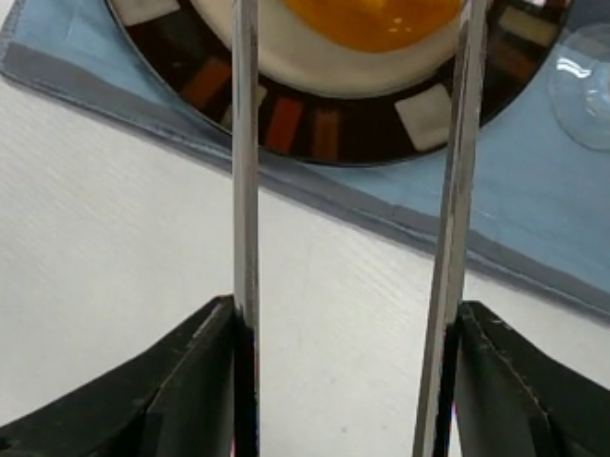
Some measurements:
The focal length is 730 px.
* **spatial distance the round plate at (316, 113) to the blue placemat at (590, 218):** 15 centimetres
* **the round plate at (316, 113) z distance from camera:** 32 centimetres
* **depth reading for the blue placemat at (590, 218):** 36 centimetres
* **camera range to the spot at pixel (284, 255):** 34 centimetres
